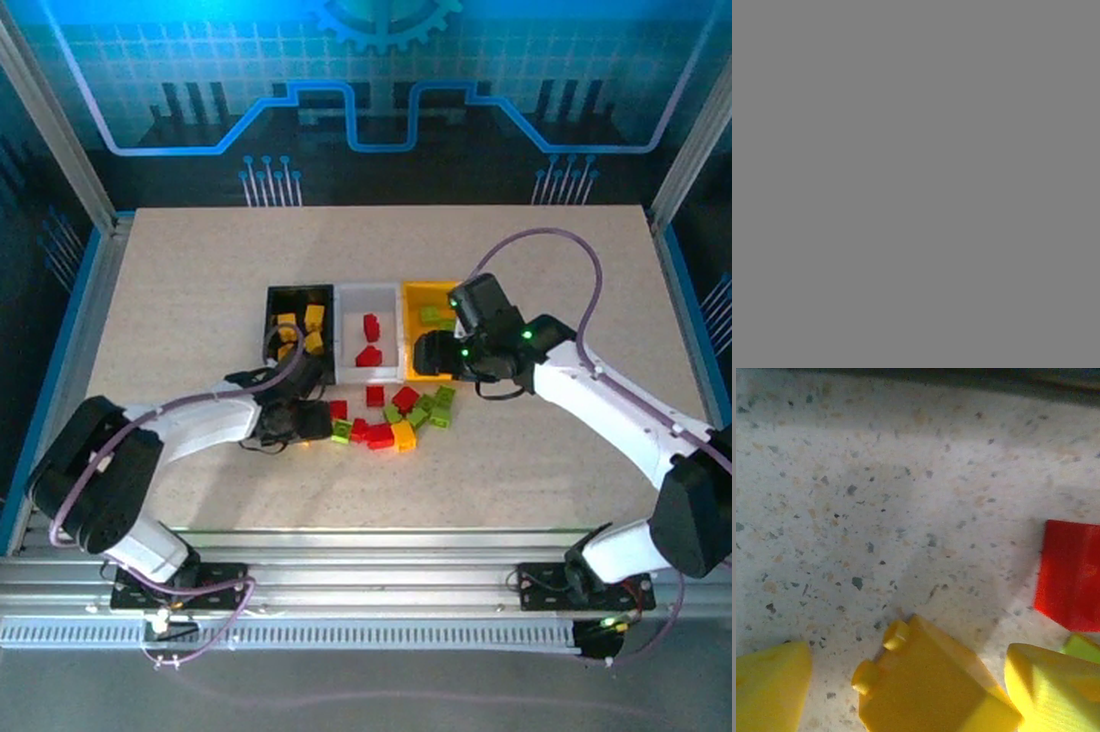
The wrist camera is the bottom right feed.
the single yellow brick at pixel (933,695) depth (meters) = 0.08
